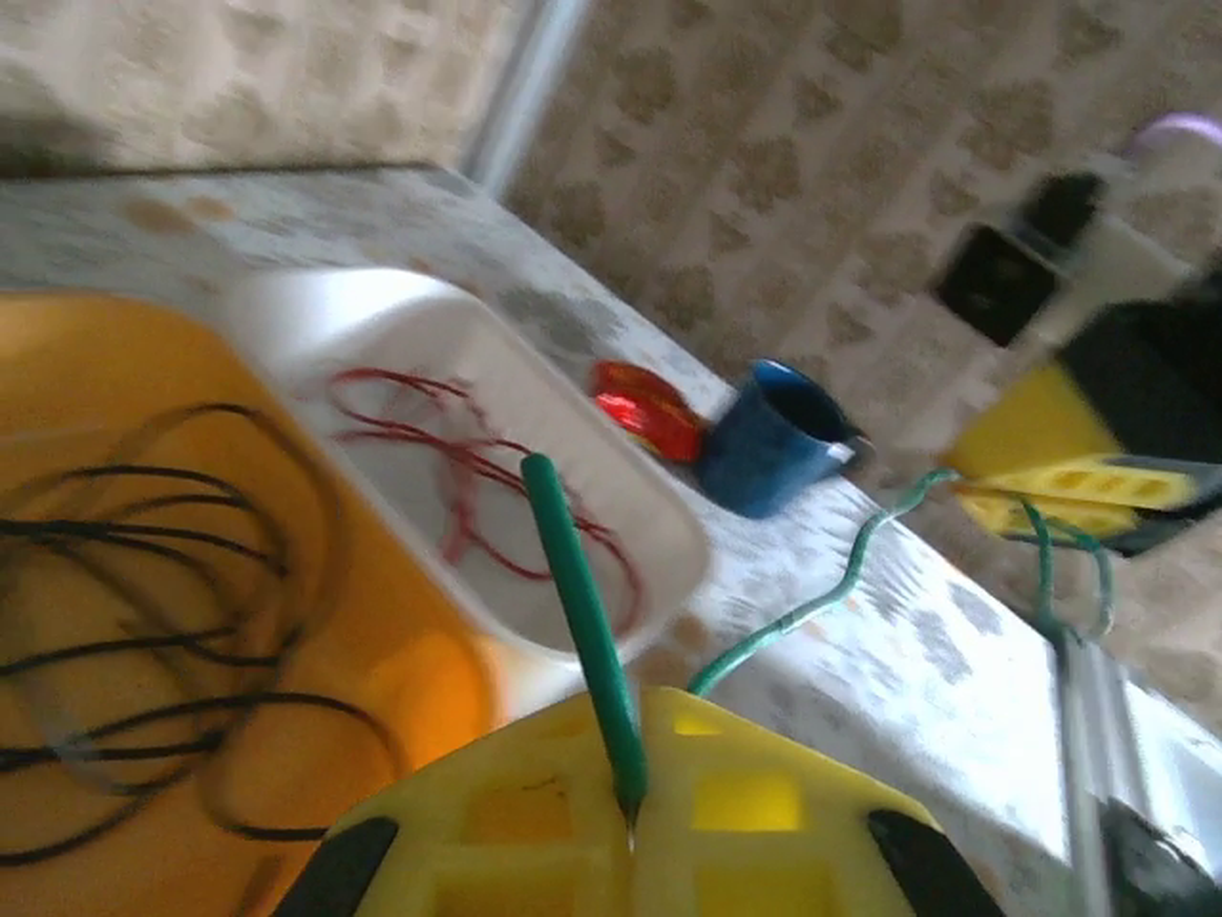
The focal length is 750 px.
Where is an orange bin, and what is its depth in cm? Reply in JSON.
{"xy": [96, 363], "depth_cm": 29.3}
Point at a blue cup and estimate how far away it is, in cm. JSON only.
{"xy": [783, 438], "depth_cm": 48.3}
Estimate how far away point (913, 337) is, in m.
0.653
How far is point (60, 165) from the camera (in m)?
0.440
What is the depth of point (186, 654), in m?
0.268
